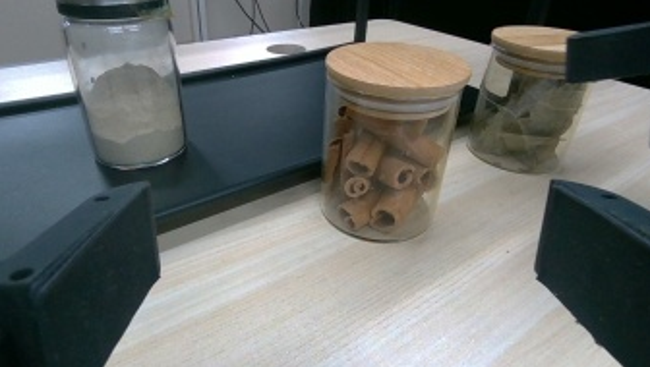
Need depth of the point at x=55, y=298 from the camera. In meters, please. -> 0.062 m
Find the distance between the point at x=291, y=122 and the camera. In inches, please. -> 13.3 in
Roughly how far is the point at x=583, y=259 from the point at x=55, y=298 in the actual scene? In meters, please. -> 0.091 m
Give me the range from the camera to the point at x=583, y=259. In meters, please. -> 0.080 m
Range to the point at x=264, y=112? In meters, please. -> 0.354 m
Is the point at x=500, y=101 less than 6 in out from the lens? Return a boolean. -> false
